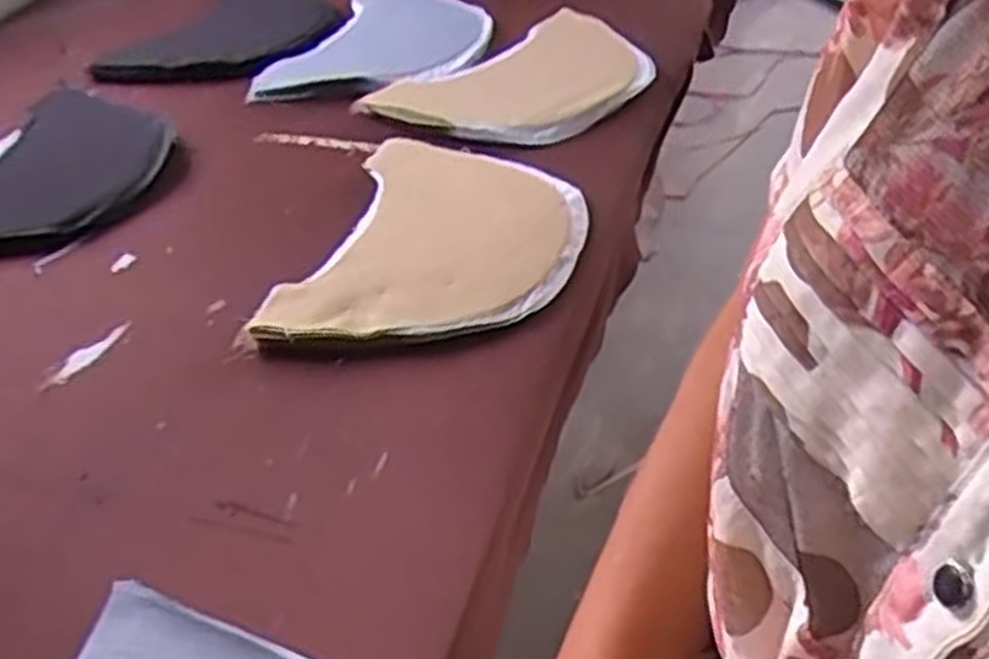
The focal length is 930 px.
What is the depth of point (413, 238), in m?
0.743
